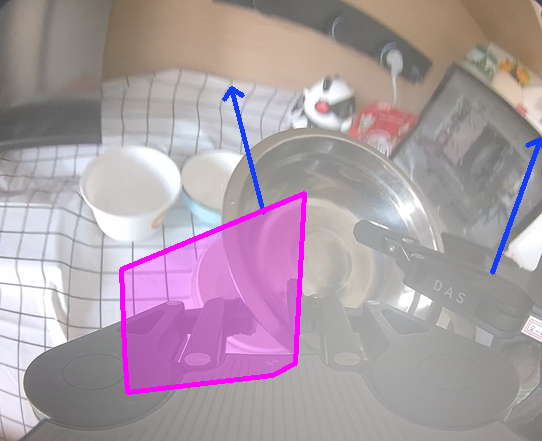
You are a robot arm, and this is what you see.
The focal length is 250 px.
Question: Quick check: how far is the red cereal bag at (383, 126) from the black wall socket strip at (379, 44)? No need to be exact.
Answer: 17 centimeters

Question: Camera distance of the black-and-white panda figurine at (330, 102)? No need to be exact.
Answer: 37 centimeters

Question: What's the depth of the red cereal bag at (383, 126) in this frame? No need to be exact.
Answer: 45 centimeters

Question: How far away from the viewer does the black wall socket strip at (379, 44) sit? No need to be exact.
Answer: 37 centimeters

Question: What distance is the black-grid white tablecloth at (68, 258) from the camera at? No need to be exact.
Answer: 25 centimeters

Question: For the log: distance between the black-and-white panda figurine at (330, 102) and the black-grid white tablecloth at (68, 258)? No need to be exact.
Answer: 45 centimeters

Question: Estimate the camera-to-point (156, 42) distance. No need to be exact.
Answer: 31 centimeters

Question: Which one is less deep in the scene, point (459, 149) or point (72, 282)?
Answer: point (72, 282)

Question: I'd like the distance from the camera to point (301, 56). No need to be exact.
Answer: 39 centimeters

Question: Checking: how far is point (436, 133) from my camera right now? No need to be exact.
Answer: 45 centimeters

